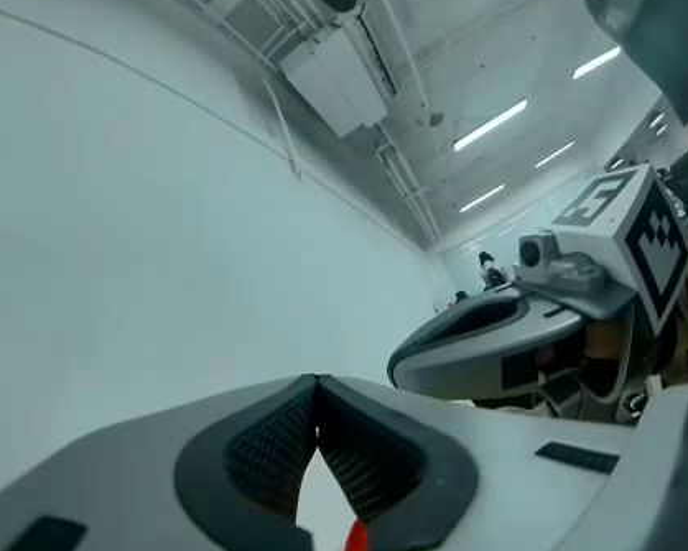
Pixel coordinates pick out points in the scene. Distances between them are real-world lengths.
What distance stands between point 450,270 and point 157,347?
642.6 cm

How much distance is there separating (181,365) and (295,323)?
13.95 inches

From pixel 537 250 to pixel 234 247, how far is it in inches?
23.98

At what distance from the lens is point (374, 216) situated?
2.446 metres

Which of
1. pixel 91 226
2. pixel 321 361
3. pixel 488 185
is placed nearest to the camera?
pixel 91 226

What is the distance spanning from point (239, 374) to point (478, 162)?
555.7 centimetres

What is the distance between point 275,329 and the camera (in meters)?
0.601

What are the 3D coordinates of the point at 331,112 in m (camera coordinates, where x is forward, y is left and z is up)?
(1.705, 0.071, 1.269)

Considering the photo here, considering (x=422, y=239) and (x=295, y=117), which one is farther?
(x=422, y=239)

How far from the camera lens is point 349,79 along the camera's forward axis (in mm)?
1488

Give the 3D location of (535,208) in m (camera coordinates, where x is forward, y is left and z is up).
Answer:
(5.242, -4.696, 1.533)

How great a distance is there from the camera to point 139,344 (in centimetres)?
30.7

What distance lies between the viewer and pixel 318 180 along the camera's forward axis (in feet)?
4.853

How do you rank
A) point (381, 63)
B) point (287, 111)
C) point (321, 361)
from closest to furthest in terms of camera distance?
1. point (321, 361)
2. point (381, 63)
3. point (287, 111)

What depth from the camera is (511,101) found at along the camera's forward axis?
3.087m

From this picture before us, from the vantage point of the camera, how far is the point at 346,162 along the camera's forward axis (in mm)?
2617

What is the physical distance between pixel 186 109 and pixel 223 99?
327mm

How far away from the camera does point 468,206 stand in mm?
5597

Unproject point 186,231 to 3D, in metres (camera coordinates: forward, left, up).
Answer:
(0.478, 0.347, 0.095)

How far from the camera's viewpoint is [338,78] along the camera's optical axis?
4.739ft

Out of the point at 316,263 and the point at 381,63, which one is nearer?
the point at 316,263

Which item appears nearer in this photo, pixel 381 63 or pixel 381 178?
pixel 381 63

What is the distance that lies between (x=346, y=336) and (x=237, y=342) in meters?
0.484
